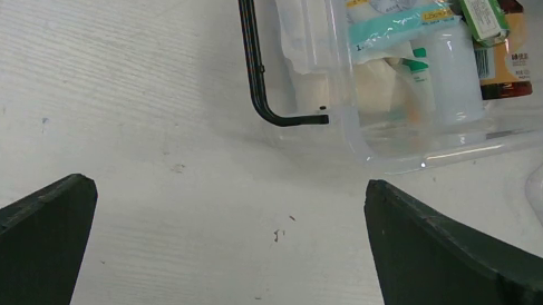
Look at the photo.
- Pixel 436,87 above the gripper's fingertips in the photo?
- yes
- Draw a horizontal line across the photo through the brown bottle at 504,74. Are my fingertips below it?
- yes
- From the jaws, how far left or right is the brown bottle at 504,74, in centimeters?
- right by 18.7 cm
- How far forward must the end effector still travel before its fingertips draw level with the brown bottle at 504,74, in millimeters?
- 166 mm
